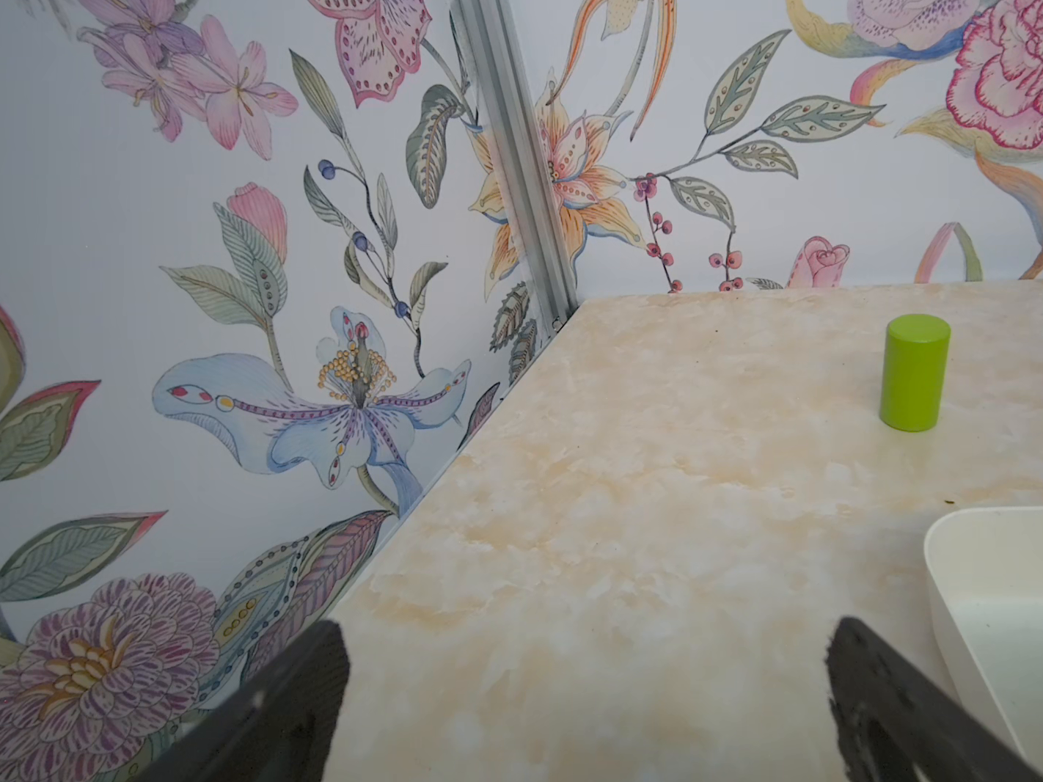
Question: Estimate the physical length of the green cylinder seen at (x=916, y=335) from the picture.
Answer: About 6.2 centimetres.

